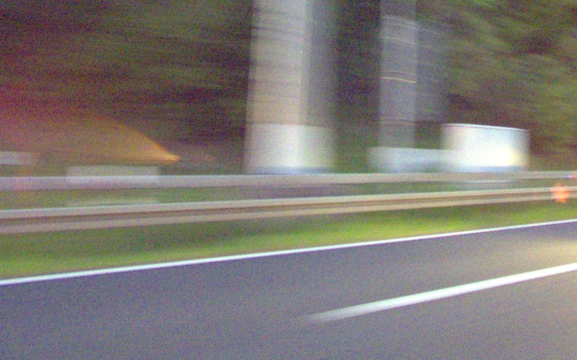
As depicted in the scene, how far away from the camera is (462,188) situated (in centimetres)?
1525

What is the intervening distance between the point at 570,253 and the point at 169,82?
933 centimetres

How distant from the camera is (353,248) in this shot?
10.0 meters

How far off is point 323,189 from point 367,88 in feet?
29.6

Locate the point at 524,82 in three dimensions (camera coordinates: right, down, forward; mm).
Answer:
(9993, -3968, 25009)

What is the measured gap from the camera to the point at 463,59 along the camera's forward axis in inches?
867

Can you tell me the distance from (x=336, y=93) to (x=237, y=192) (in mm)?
8847

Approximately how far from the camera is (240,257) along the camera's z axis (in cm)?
938

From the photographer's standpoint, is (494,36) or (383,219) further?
(494,36)

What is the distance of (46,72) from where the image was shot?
13.7 meters

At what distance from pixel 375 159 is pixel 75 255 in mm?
10244

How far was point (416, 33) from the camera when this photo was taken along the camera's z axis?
16.0 m

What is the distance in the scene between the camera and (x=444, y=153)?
64.9 ft

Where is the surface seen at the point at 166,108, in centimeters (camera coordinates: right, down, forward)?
(-287, -165, 1507)

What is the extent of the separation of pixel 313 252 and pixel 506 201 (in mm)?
7631

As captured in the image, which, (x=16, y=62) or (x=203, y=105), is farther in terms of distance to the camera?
(x=203, y=105)

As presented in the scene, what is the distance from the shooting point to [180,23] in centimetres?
1463

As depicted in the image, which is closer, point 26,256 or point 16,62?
point 26,256

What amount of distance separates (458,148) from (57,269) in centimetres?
1202

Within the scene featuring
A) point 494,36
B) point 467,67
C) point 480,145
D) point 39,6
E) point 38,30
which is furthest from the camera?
point 494,36

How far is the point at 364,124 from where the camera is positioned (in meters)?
20.4

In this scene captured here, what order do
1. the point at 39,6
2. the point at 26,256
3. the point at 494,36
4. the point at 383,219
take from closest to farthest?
the point at 26,256
the point at 383,219
the point at 39,6
the point at 494,36

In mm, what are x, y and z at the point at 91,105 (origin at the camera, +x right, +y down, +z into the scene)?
(-4480, -1664, 14722)
